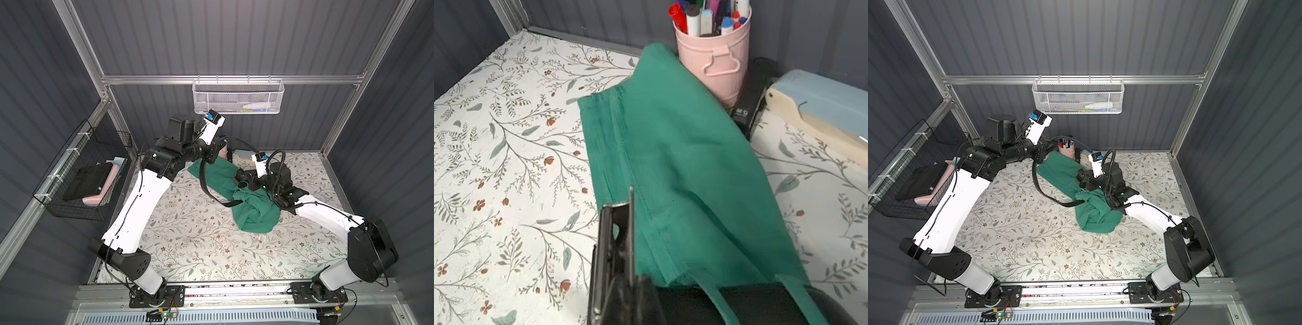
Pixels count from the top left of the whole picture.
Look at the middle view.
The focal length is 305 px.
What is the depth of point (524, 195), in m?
0.404
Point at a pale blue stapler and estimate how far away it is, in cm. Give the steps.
Position in the image: (845, 119)
Edges: (829, 145), (853, 87)
Apparent size = √((853 - 829)² + (145 - 87)²) = 63 px
Real size ≈ 6.5 cm
Distance = focal length · real size / apparent size = 305 · 6.5 / 63 = 31.5 cm
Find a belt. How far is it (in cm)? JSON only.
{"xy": [750, 316], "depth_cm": 20.2}
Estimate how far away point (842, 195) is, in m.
0.313
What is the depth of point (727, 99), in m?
0.397
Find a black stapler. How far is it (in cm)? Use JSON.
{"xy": [750, 97], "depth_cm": 37.5}
